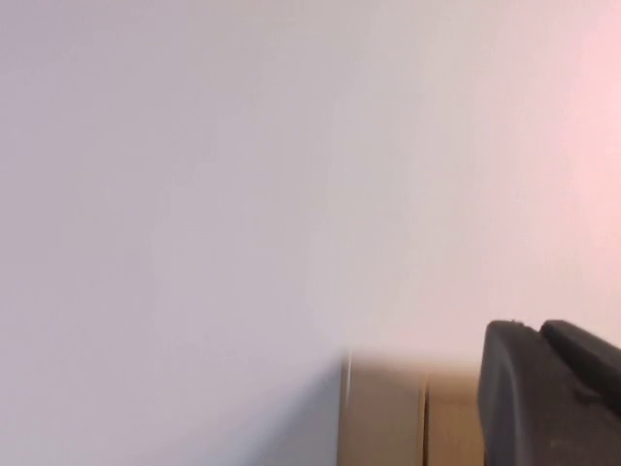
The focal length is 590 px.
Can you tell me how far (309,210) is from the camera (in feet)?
2.499

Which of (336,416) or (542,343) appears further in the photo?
(336,416)

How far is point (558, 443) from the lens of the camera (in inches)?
2.89

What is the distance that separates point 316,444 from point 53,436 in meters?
0.311

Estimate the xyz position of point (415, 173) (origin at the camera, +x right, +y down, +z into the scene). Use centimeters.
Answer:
(14.8, -9.0, 78.8)

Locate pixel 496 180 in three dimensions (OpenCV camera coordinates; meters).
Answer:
(0.261, -0.083, 0.807)

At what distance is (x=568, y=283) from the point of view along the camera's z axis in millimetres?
813

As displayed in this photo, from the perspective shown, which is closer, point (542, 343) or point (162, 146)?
point (542, 343)

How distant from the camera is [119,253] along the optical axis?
721mm

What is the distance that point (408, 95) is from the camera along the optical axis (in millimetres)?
791

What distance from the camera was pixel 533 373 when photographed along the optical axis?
92mm

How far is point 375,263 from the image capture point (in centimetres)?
77.2

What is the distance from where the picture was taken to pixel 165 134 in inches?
29.08

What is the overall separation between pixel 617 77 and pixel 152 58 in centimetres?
64.2

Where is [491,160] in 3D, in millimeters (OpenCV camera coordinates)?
(255, -109, 807)

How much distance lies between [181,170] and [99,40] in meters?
0.187

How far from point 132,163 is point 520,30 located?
554 millimetres

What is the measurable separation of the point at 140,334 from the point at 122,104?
28.4cm

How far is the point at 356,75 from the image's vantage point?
0.781 m

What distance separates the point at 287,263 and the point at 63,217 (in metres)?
0.277

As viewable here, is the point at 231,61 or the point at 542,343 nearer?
the point at 542,343
